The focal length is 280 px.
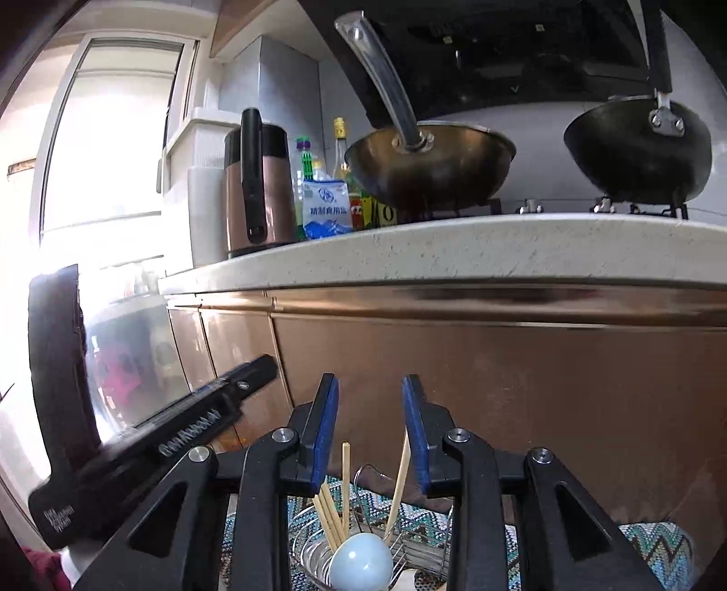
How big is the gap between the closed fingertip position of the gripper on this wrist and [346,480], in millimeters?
114

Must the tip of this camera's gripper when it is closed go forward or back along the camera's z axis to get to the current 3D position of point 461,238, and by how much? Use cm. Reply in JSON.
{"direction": "forward", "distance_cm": 7.0}

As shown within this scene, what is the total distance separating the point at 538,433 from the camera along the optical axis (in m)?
0.204

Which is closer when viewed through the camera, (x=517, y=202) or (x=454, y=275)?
(x=454, y=275)

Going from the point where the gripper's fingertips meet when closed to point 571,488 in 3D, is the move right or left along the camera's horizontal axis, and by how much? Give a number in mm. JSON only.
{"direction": "right", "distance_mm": 54}

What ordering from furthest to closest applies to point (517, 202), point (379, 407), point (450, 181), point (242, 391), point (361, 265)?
point (517, 202), point (450, 181), point (379, 407), point (361, 265), point (242, 391)

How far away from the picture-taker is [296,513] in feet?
0.986

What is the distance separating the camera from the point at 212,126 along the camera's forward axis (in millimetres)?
453

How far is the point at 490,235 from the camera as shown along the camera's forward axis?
18.7 cm

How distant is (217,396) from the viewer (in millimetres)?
111

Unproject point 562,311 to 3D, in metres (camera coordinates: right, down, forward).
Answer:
(0.144, 0.001, 0.174)

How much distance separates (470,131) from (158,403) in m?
1.213

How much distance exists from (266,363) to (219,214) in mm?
461

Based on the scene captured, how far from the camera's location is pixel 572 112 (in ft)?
1.521

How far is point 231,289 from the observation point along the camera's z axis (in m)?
0.398

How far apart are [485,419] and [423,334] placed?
101mm

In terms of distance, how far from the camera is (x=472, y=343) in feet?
0.726

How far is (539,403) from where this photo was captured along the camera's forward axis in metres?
0.199

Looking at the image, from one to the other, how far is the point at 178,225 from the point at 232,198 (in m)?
0.187

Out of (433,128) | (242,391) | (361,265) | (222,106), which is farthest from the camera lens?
(222,106)

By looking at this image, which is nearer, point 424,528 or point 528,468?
point 528,468

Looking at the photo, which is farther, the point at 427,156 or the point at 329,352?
the point at 427,156

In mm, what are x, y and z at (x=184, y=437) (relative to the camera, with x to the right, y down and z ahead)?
(-73, 50, 84)

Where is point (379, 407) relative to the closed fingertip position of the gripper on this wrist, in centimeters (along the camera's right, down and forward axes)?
(0.9, 7.1, 16.7)

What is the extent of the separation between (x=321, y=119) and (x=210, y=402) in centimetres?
109.4

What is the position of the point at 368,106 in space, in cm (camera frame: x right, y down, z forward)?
(-0.5, -60.7, 67.8)

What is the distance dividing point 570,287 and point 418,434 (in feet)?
0.538
